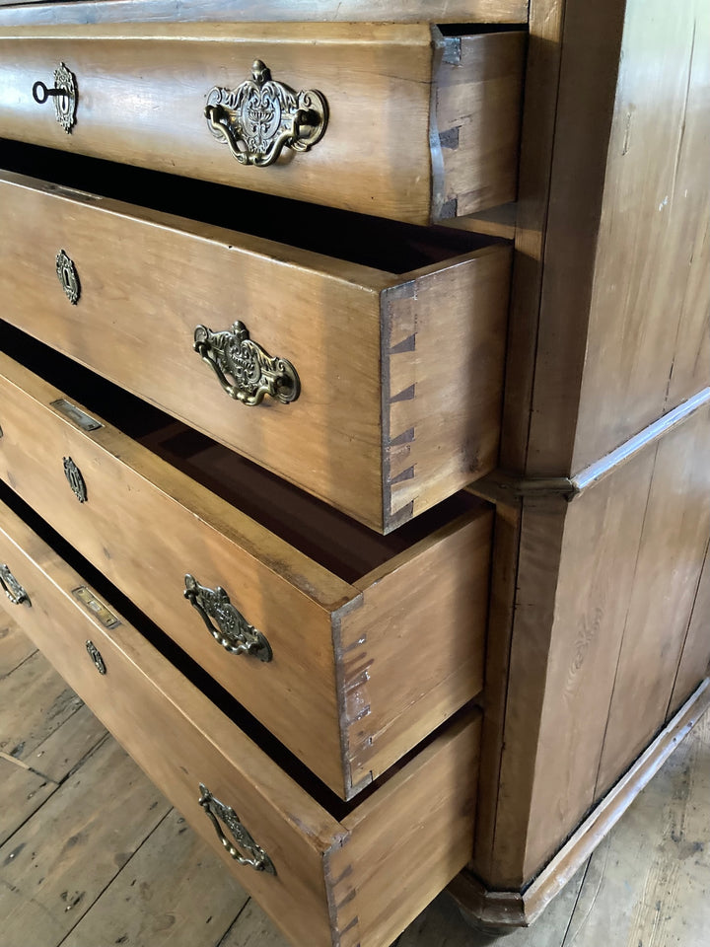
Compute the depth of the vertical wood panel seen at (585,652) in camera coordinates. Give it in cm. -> From the viewpoint of this photo, the vertical wood panel seen at (585,652) is 113.2 centimetres away.
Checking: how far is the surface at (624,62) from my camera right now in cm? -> Looking through the camera, the surface at (624,62) is about 80.0 centimetres away.
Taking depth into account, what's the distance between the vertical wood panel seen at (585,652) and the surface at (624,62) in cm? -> As the crow flies, the vertical wood panel seen at (585,652) to the surface at (624,62) is 58.8 centimetres.
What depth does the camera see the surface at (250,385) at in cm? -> The camera is separated from the surface at (250,385) by 90.4 centimetres.
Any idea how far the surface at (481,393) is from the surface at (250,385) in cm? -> Between the surface at (481,393) and the surface at (250,385), the distance is 19.0 centimetres.
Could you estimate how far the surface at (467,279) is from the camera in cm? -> In this image, the depth of the surface at (467,279) is roughly 83.6 centimetres.
